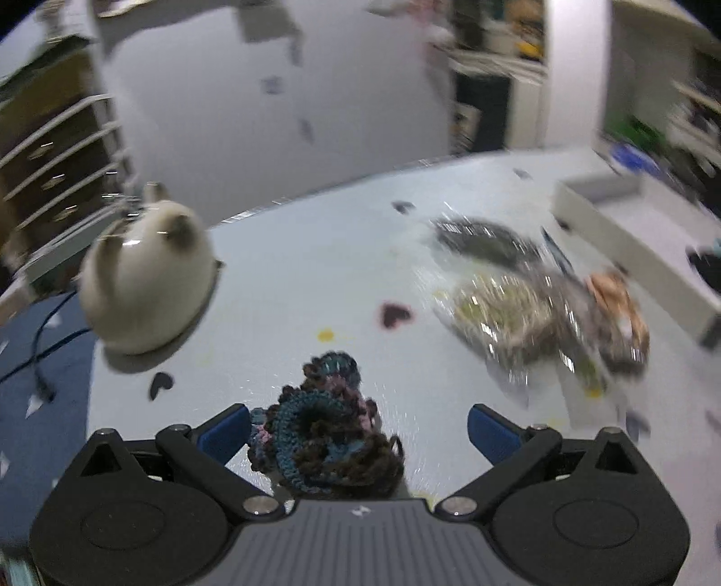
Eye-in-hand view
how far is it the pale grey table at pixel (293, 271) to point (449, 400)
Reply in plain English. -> I'd say 21.2 cm.
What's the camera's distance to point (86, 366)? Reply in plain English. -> It's about 41.9 cm away.
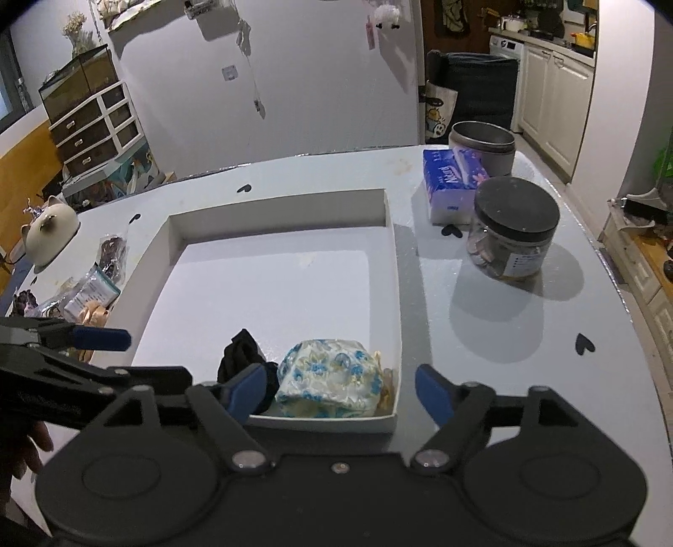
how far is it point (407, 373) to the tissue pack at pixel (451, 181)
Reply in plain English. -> I'd say 23.6 cm.
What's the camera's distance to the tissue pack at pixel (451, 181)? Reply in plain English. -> It's about 35.0 cm away.
